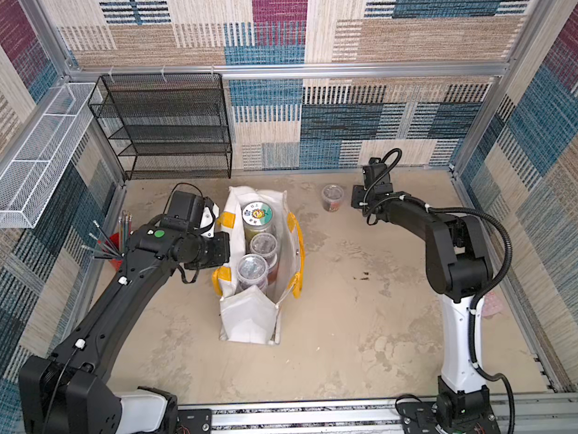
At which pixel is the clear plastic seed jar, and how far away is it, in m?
(333, 194), 1.111 m
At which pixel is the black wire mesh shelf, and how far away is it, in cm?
(158, 126), 112.2 cm
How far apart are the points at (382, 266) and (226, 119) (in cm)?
63.0
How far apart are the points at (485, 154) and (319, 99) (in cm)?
55.6
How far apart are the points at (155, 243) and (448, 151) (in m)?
1.064
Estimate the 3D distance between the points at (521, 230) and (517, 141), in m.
0.244
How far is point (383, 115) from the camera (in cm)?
111.4
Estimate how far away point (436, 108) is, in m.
1.087
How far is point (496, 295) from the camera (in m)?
0.935
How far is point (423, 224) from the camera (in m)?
0.673
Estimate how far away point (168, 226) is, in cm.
61.3
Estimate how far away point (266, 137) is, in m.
1.165
